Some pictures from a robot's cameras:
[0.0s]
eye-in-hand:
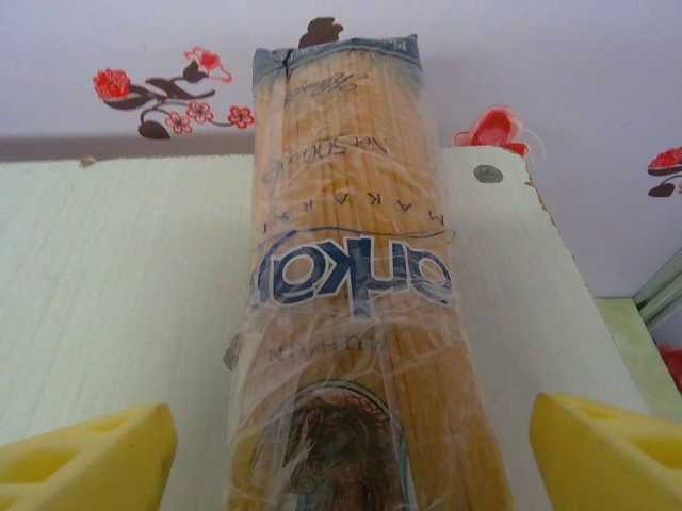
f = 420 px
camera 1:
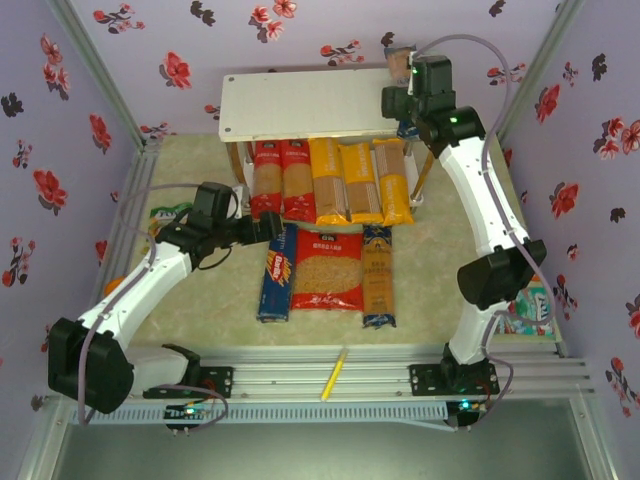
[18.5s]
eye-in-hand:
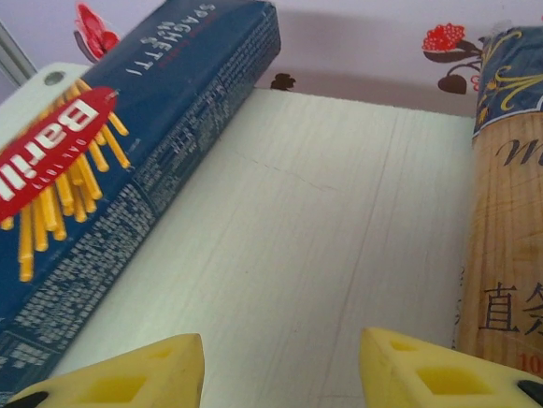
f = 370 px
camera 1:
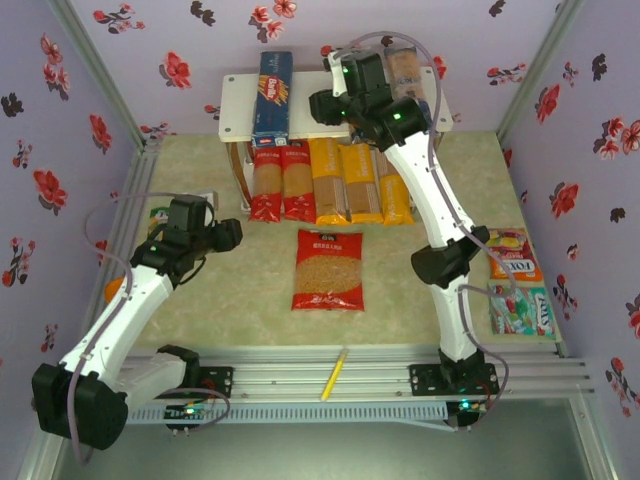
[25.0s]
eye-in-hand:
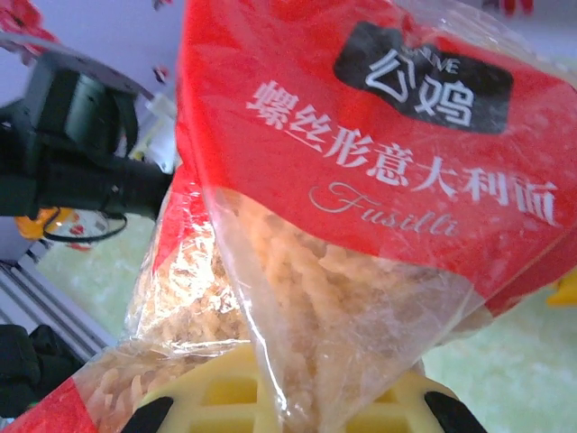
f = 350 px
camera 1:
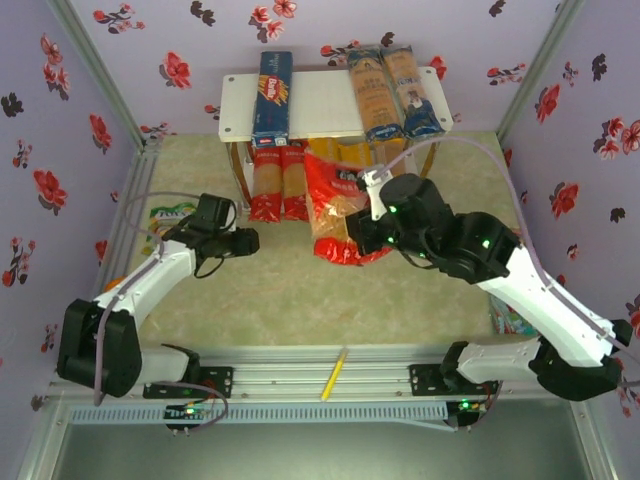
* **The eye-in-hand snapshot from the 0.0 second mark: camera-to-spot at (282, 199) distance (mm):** 125
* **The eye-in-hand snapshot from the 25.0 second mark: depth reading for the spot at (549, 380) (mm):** 362
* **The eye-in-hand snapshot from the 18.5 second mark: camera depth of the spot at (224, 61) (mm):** 170
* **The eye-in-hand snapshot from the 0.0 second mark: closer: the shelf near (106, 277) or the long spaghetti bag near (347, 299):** long spaghetti bag
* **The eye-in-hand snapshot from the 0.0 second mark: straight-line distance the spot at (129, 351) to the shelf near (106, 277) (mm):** 32
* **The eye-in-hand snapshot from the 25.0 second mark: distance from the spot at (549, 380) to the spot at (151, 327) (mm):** 427
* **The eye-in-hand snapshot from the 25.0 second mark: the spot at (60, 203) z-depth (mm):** 288
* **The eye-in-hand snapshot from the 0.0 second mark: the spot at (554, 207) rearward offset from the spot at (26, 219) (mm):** 263
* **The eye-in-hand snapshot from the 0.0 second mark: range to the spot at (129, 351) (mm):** 127
